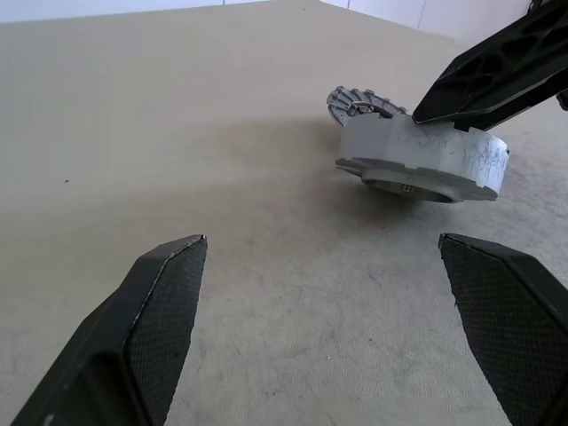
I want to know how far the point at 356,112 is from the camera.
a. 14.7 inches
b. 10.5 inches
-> b
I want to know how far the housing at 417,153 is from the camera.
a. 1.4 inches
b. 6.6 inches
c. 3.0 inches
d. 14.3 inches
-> b
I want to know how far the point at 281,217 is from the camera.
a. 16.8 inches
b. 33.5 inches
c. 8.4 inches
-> c
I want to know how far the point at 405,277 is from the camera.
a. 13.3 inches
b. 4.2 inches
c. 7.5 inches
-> c
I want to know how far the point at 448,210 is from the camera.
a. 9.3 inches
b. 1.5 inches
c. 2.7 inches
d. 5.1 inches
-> a
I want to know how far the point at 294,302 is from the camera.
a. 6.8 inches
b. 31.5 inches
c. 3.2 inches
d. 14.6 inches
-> a
